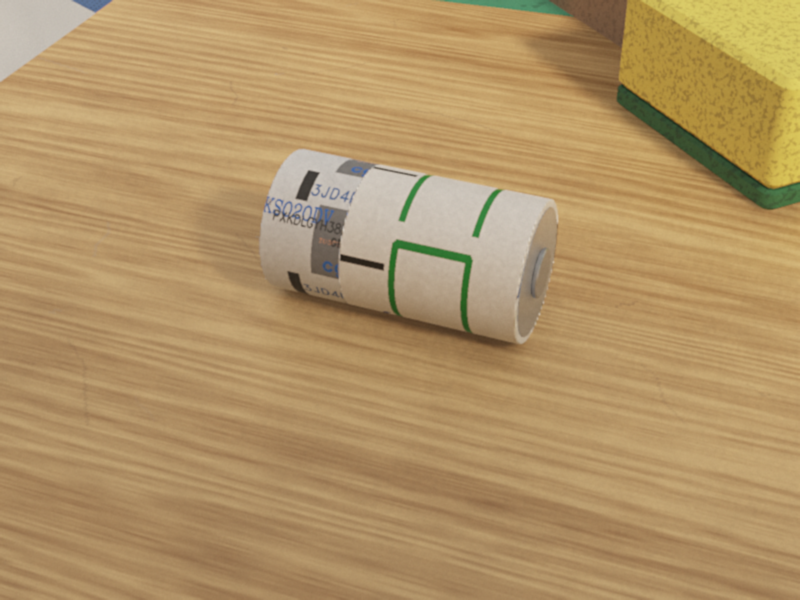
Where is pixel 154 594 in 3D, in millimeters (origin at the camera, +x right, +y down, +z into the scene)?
(-44, 53, 239)

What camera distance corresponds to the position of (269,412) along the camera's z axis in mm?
281

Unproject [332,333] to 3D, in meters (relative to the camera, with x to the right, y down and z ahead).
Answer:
(-0.015, 0.008, 0.304)

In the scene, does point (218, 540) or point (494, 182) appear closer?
point (218, 540)

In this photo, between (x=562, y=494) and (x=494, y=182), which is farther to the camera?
(x=494, y=182)

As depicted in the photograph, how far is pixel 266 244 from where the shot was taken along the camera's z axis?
0.979ft

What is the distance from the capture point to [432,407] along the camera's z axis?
0.927 ft

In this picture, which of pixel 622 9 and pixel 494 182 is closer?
pixel 494 182

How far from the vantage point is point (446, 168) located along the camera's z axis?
14.43 inches

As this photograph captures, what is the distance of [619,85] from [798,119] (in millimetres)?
74

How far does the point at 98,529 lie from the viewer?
252 millimetres

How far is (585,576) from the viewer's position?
24.4cm

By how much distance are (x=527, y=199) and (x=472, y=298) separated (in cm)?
2.5

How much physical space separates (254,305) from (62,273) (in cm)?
4.9

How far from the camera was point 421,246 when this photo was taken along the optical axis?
0.939 feet

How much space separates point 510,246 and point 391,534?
6.8cm

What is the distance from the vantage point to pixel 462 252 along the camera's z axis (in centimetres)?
28.4

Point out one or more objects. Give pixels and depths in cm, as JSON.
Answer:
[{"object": "battery", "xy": [409, 244], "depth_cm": 28.7}]
